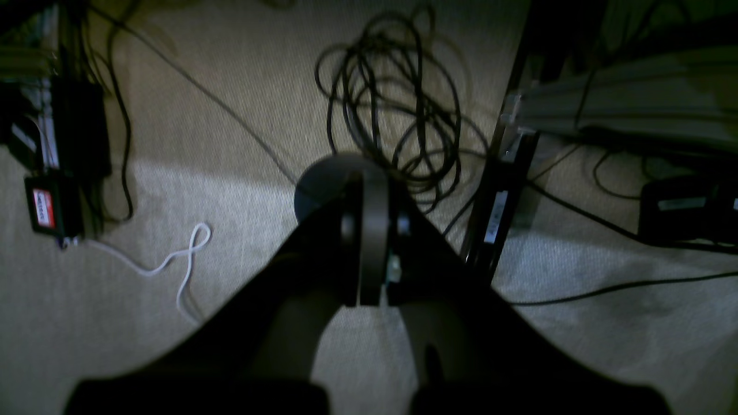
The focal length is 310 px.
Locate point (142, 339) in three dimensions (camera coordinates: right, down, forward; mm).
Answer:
(-753, 417, 1002)

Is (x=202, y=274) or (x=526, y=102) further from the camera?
(x=202, y=274)

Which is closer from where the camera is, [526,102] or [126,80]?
[526,102]

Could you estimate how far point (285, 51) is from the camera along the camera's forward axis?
2.246ft

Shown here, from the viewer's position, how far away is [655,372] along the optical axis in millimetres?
770

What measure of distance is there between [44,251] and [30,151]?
1.203ft

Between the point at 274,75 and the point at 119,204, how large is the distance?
0.584 m

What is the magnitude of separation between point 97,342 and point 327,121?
109.4 centimetres

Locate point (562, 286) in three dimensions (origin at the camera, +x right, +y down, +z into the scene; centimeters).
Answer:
(44.7, 18.1, 74.4)

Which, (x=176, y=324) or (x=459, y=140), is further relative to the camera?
(x=176, y=324)

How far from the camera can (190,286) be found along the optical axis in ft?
2.982

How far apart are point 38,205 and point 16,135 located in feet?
0.614

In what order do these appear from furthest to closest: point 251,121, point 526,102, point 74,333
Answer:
point 74,333 → point 251,121 → point 526,102

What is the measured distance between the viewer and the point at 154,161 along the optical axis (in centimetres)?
80.6

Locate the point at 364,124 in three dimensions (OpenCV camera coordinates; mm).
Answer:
(-24, -195, 705)

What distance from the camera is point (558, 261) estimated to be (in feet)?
2.383

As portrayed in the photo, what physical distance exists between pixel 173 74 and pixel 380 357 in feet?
2.966

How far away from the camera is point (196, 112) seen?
75.2 centimetres

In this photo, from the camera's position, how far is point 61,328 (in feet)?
3.429

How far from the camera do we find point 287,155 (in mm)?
751

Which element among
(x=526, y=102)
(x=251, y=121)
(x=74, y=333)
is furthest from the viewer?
(x=74, y=333)

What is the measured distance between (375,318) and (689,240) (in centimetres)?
73.9

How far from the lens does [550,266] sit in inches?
28.88
